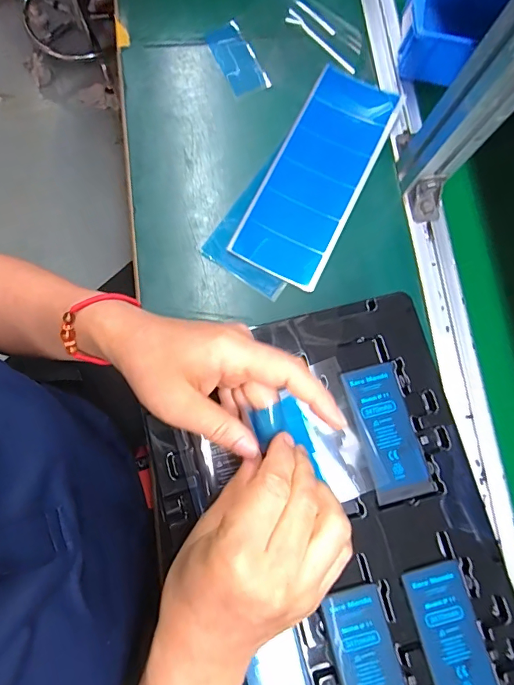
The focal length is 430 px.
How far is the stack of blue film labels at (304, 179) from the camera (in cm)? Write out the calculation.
Edge pixels: (364, 81), (268, 273)
Actual span ≈ 23.8 cm
Span in the image = √((364 − 268)² + (273 − 81)²) = 215 px
Depth = focal length × actual span / span in the image = 430 × 23.8 / 215 = 47.6 cm
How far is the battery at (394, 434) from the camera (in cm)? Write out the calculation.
Edge pixels: (368, 366), (409, 499)
Actual span ≈ 10.5 cm
Span in the image = √((409 − 368)² + (499 − 366)²) = 139 px
Depth = focal length × actual span / span in the image = 430 × 10.5 / 139 = 32.5 cm
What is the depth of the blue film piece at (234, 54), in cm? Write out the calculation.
Edge pixels: (219, 28), (254, 91)
Actual span ≈ 8.6 cm
Span in the image = √((254 − 219)² + (91 − 28)²) = 72 px
Depth = focal length × actual span / span in the image = 430 × 8.6 / 72 = 51.4 cm
